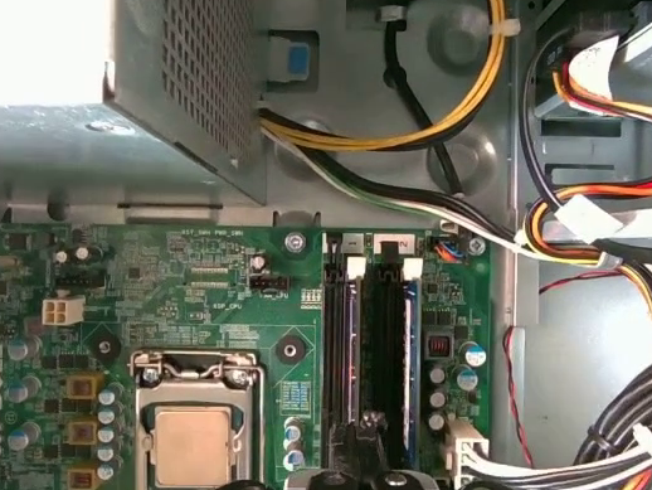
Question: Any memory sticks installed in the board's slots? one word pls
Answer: Yes

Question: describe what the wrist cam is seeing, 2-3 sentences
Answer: The camera looks into an open desktop computer case with a circuit board mounted on the left. A CPU sits in its socket near the bottom, with memory modules in slots to its right and a metal box with a perforated side at the top left. Bundles of cables run along the top and right side, and part of the gripper shows at the bottom edge.

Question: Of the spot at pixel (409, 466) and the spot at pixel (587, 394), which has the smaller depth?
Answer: the spot at pixel (409, 466)

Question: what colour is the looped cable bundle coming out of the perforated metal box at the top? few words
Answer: Mostly yellow, with some black

